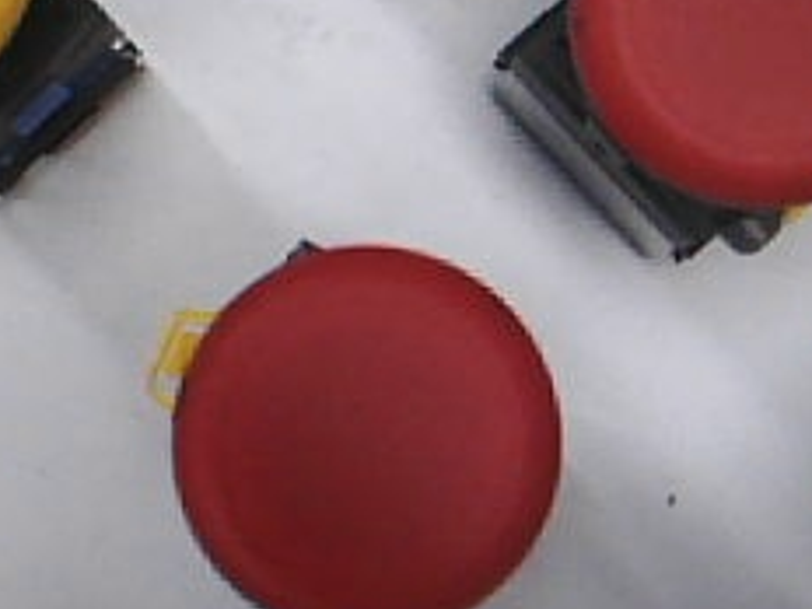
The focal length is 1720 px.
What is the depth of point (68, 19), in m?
0.211
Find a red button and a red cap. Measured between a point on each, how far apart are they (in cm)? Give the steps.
Red button: at (362, 425), depth ≈ 17.0 cm
Red cap: at (768, 5), depth ≈ 17.1 cm
Offset across the image ≈ 5.8 cm
Depth offset = 17.1 - 17.0 = 0.1 cm
Distance = √(offset across the image² + depth offset²) = √(5.8² + 0.1²) = 5.8 cm
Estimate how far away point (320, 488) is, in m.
0.169
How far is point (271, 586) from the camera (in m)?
0.168
